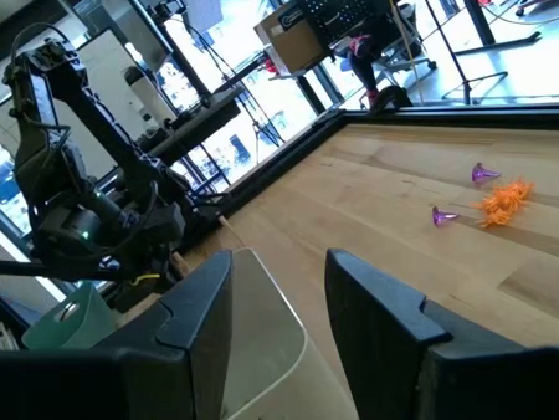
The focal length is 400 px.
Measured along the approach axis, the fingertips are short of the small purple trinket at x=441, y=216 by 26.2cm.
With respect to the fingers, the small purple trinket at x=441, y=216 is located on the right.
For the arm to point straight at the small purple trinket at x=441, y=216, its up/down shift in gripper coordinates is 9.9cm down.
